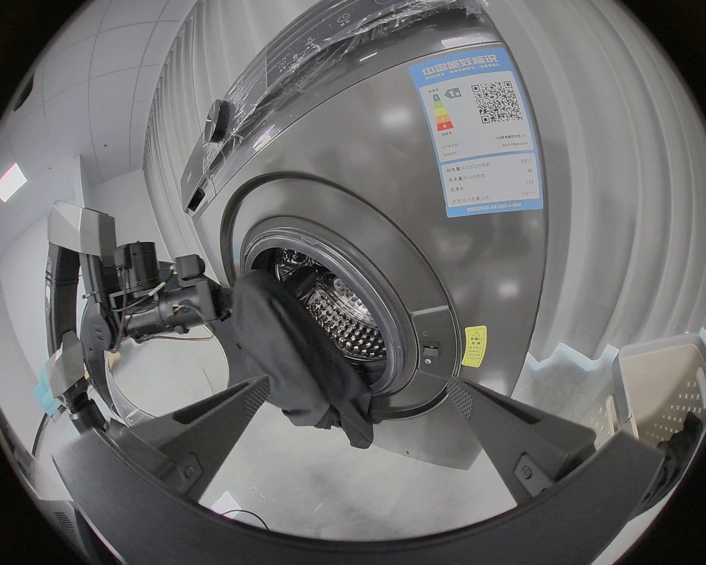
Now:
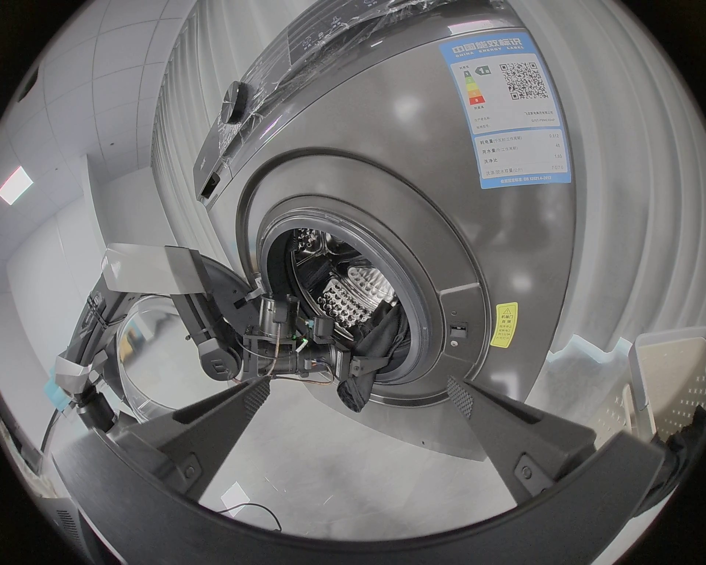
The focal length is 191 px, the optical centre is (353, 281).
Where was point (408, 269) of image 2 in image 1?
[380, 291]
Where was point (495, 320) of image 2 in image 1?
[464, 341]
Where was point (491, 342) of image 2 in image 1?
[462, 362]
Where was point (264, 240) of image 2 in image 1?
[247, 255]
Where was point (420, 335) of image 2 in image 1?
[395, 352]
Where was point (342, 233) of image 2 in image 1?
[317, 255]
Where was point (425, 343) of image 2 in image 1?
[401, 360]
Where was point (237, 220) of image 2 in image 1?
[221, 235]
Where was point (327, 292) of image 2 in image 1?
[312, 303]
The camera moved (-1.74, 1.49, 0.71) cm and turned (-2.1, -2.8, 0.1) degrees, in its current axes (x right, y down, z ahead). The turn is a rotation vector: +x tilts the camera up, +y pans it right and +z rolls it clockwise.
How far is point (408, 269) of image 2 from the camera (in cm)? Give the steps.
Match in image 1: (380, 291)
Lens distortion: small
Corrected for the turn = (380, 291) rotated by (2.1, 2.8, -0.1) degrees = (390, 284)
Disparity in x = 390 - 408 = -18 px
Pixels from centre = 390 - 353 = 37 px
Depth = (focal length * move right - pixels from centre * move ahead) / disparity = (191 * (-1.74) - 37 * 0.71) / (-18) = (-332.34 - 26.27) / (-18) = -358.61 / (-18) = 19.9 cm
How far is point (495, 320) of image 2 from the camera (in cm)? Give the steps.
Match in image 1: (464, 341)
Lens distortion: too large to triangulate
Estimated depth: about 15.3 cm
